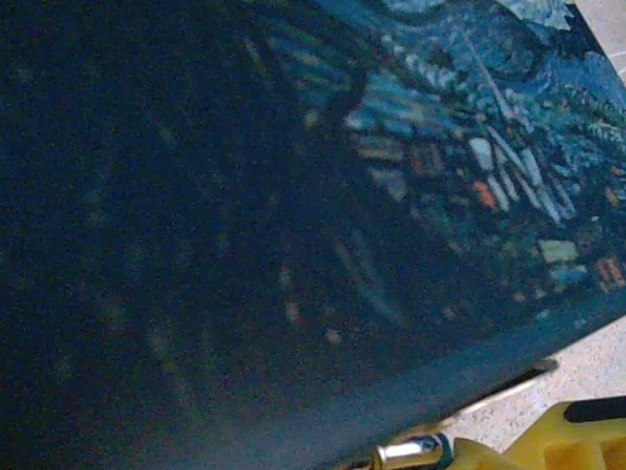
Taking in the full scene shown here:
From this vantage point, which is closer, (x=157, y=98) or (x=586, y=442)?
(x=157, y=98)

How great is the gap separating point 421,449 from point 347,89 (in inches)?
2.15

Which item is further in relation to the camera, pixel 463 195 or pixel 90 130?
pixel 463 195

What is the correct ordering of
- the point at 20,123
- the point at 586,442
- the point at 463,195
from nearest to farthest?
the point at 20,123 → the point at 463,195 → the point at 586,442

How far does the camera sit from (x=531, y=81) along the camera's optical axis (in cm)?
9.5

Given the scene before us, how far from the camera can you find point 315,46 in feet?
0.22

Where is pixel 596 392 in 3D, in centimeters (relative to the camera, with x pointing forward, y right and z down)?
(32.7, 17.8, 9.8)

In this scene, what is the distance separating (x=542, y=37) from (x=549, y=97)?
16 millimetres

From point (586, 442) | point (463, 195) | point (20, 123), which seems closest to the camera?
point (20, 123)

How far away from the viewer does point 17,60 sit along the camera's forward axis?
0.05m

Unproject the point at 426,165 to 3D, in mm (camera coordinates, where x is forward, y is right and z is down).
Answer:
(70, 14, -9)

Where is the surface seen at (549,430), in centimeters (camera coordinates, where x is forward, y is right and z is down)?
(12.7, 5.7, 4.7)

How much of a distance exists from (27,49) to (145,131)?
1.1 cm

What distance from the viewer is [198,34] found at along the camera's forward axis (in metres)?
0.06

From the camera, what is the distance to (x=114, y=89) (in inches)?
2.00

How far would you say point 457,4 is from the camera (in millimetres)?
90

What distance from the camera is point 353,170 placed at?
0.06 metres

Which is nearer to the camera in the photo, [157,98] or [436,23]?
[157,98]

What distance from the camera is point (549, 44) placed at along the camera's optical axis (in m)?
0.11

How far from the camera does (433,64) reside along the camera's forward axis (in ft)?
0.26

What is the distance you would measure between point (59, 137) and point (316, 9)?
36 millimetres

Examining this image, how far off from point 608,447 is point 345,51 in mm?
112
